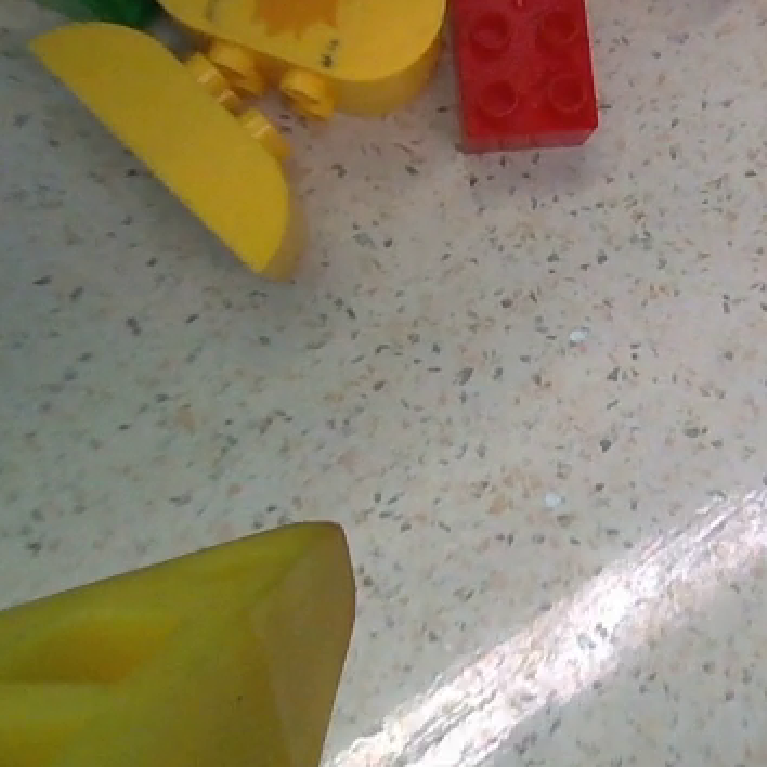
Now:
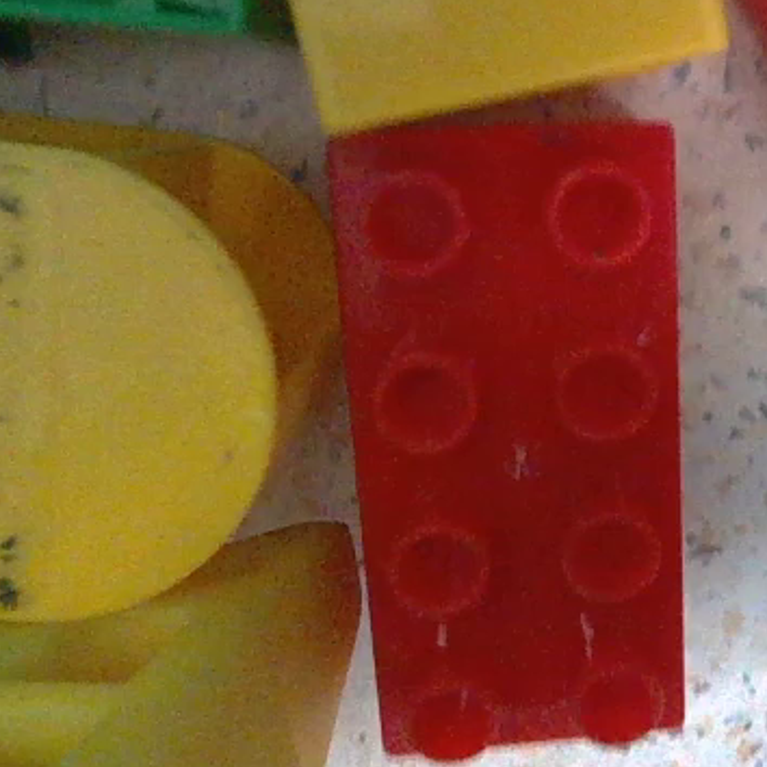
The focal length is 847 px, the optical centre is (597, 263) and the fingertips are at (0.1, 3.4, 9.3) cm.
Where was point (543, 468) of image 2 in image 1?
out of view
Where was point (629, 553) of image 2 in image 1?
[565, 25]
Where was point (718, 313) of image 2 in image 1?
out of view
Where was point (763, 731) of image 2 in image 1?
[643, 206]
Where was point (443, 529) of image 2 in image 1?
[493, 3]
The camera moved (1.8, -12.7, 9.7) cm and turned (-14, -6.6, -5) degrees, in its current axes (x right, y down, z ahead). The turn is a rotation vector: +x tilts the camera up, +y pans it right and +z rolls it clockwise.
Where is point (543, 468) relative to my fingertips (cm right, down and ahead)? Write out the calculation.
In image 1: out of view, so can't triangulate
Estimated depth ≈ 8.1 cm
Right of the camera = (x − centre x) × depth ÷ focal length = (543 − 597) × 8.1 ÷ 847 = -0.5 cm
Down from the camera = (y − centre y) × depth ÷ focal length = (468 − 263) × 8.1 ÷ 847 = 2.0 cm
Offset = (right, down, depth) − fingertips = (-0.5, 2.0, 8.1) − (0.1, 3.4, 9.3) = (-0.6, -1.4, -1.2) cm
Between the fingers? no
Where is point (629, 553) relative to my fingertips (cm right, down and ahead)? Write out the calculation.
In image 1: (565, 25)
Lens distortion: small
Corrected for the turn = (565, 25) rotated by (14, 6.6, 5) degrees = (698, -219)
Parallax in y = -219 − 553 = -772 px
Pixels from centre = -219 − 263 = -482 px
Depth = (focal length × move down − pixels from centre × move ahead) ÷ parallax = (847 × (-12.7) − (-482) × 9.7) ÷ (-772) = (-10756.9 − (-4675.4)) ÷ (-772) = -6081.5 ÷ (-772) = 7.9 cm
Right of the camera = (x − centre x) × depth ÷ focal length = (629 − 597) × 7.9 ÷ 847 = 0.3 cm
Down from the camera = (y − centre y) × depth ÷ focal length = (553 − 263) × 7.9 ÷ 847 = 2.7 cm
Offset = (right, down, depth) − fingertips = (0.3, 2.7, 7.9) − (0.1, 3.4, 9.3) = (0.2, -0.7, -1.4) cm
Between the fingers? maybe
